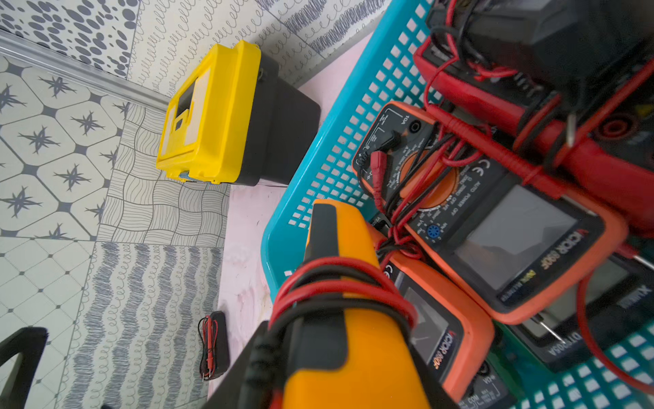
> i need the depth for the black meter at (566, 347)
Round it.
about 14 cm
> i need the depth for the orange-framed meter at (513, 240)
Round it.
about 13 cm
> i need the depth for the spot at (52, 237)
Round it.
about 44 cm
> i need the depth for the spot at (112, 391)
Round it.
about 48 cm
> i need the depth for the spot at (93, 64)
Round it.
about 49 cm
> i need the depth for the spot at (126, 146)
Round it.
about 54 cm
